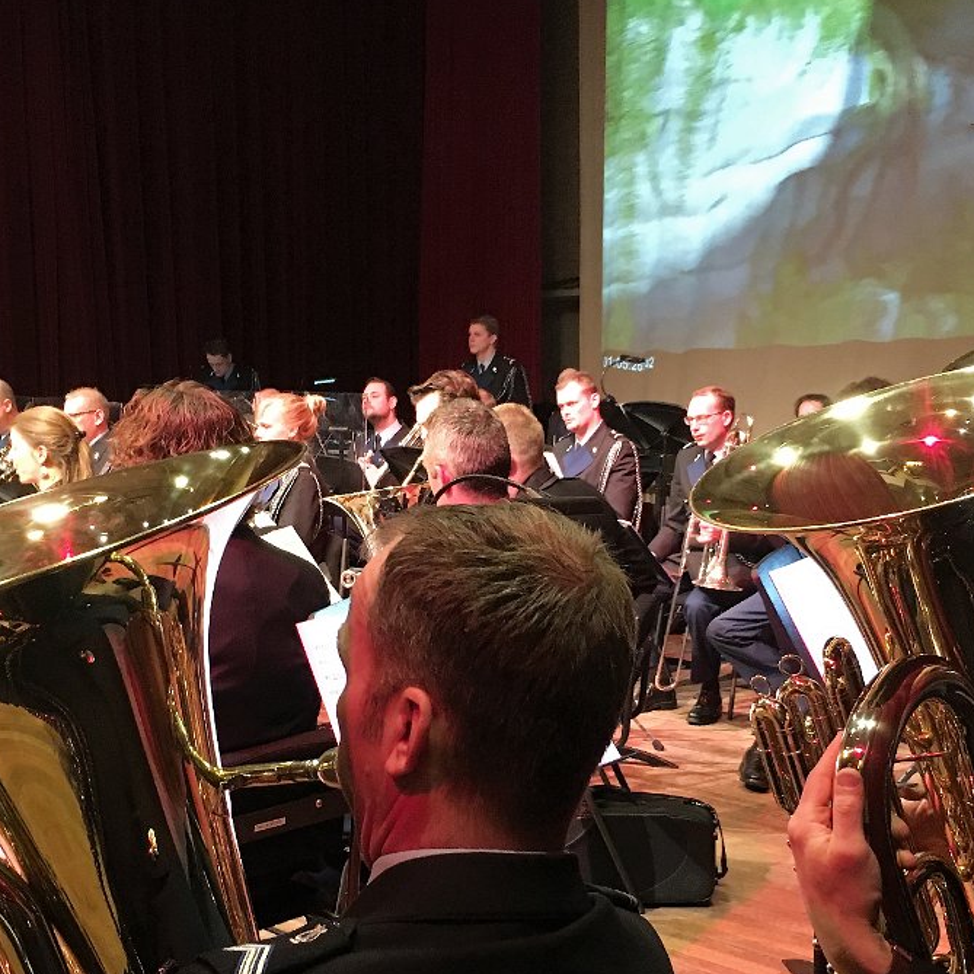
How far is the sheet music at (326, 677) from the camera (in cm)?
252.3
